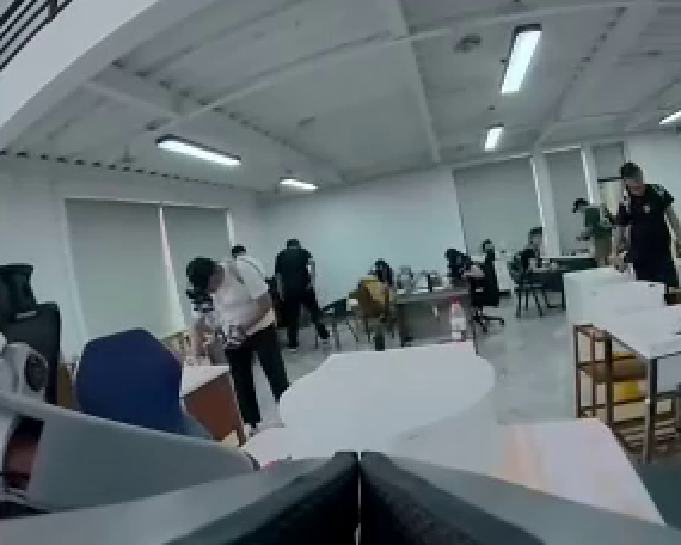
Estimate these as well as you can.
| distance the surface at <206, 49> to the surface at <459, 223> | 3.70 meters |
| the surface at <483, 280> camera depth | 4.27 meters |
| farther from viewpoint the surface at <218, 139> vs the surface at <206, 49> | the surface at <218, 139> |
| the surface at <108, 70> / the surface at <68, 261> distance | 2.38 meters |
